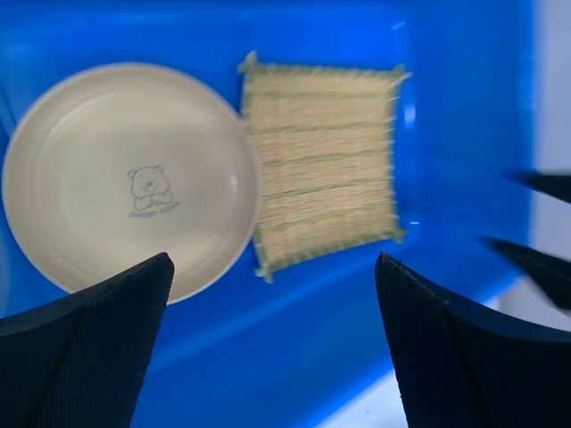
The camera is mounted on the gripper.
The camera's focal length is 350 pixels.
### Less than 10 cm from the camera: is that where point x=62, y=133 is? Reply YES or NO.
NO

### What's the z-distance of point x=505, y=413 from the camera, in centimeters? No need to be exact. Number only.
6

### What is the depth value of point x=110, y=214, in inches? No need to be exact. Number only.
12

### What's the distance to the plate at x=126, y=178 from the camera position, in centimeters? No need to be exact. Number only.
30

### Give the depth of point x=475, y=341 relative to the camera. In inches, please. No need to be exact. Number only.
3

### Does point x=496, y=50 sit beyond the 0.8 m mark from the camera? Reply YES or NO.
NO

